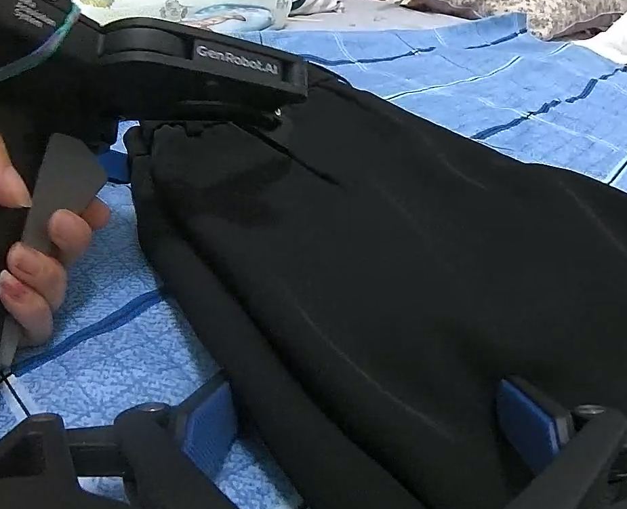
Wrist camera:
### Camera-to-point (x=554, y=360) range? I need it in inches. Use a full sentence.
Relative to the camera, point (x=554, y=360) sits at a depth of 5.7 inches.

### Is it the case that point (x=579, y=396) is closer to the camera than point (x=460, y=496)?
No

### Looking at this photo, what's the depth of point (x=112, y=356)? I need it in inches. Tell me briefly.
The camera depth at point (x=112, y=356) is 6.6 inches.

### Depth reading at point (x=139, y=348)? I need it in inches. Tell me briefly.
Judging by eye, point (x=139, y=348) is 6.8 inches from the camera.

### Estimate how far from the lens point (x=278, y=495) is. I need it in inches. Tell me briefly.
Point (x=278, y=495) sits 4.6 inches from the camera.

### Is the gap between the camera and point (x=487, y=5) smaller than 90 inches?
Yes

